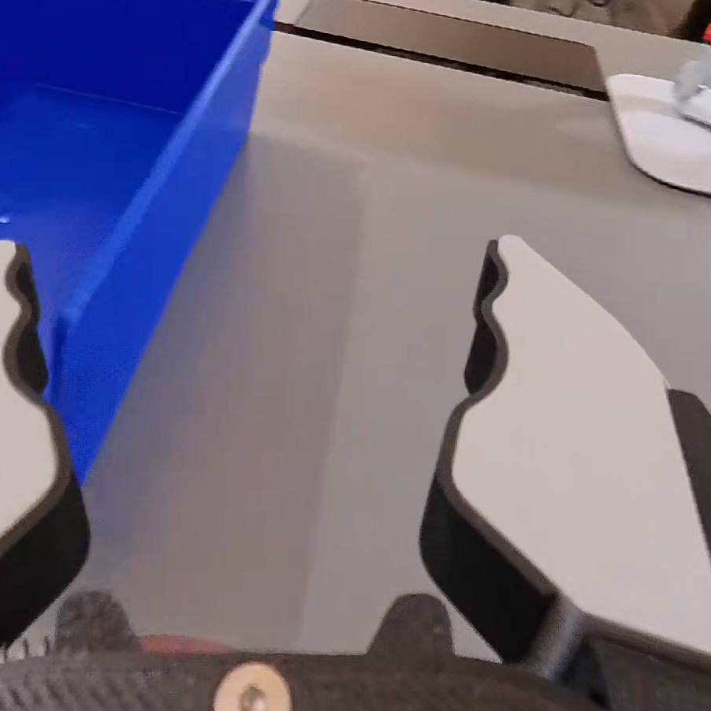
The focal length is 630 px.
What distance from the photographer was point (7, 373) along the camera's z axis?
0.08m

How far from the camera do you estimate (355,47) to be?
506 mm

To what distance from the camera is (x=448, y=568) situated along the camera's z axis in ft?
0.26

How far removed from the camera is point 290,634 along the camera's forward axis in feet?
0.67

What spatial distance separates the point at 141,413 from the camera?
0.782 ft

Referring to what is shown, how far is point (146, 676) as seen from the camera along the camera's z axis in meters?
0.05

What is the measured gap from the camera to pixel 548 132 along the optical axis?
450mm

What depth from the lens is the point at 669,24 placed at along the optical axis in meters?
2.81
